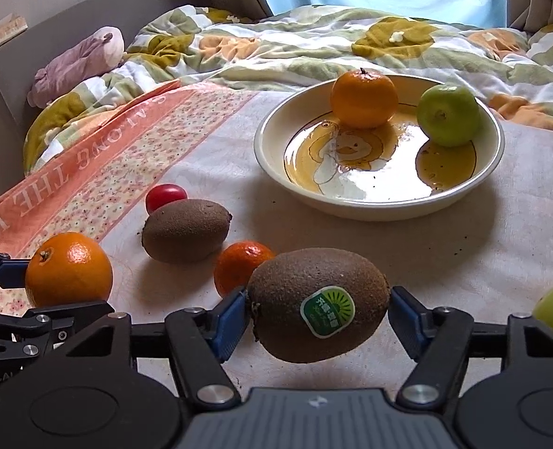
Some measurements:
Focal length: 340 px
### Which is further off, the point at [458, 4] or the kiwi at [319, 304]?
The farther one is the point at [458, 4].

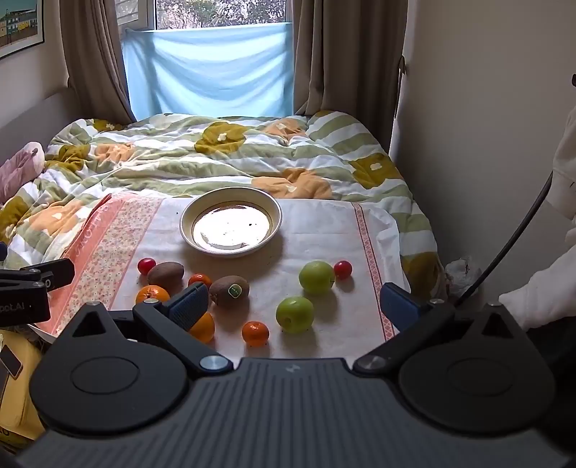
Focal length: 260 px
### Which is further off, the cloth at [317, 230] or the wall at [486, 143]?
The farther one is the wall.

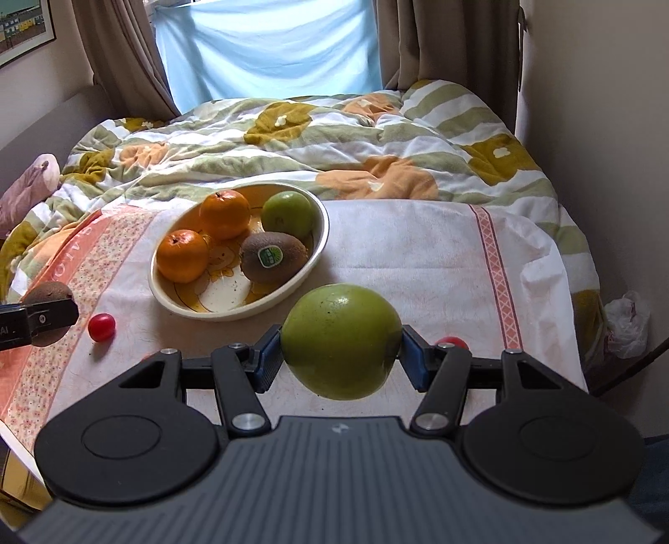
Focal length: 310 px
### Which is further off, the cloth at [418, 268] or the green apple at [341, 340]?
The farther one is the cloth.

